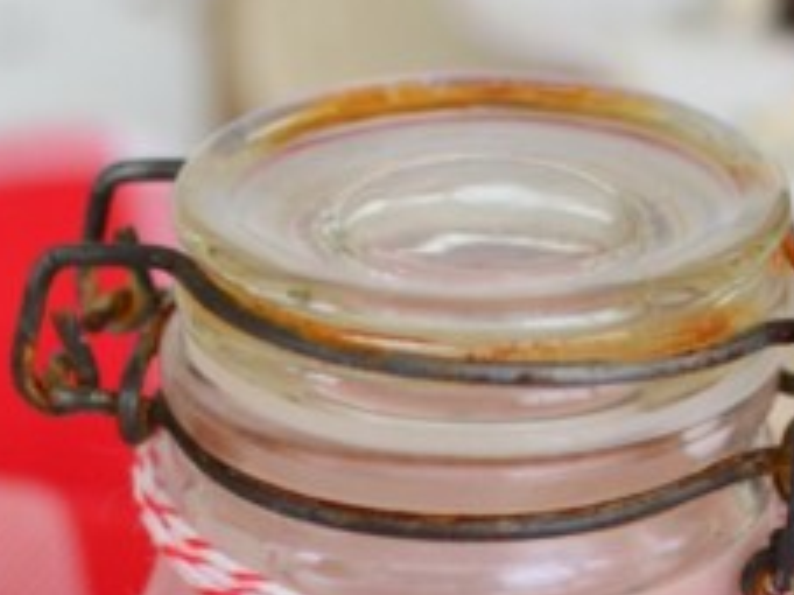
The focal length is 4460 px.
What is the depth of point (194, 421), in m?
0.34
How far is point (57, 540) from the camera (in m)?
0.47
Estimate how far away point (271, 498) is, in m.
0.33
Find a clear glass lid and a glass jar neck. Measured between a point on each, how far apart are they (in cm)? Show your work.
Clear glass lid: pixel (491, 218), depth ≈ 34.7 cm
Glass jar neck: pixel (470, 481), depth ≈ 33.2 cm
Difference across the image ≈ 2.1 cm
Depth difference = 34.7 − 33.2 = 1.5 cm
Total distance = √(difference across the image² + depth difference²) = √(2.1² + 1.5²) = 2.6 cm
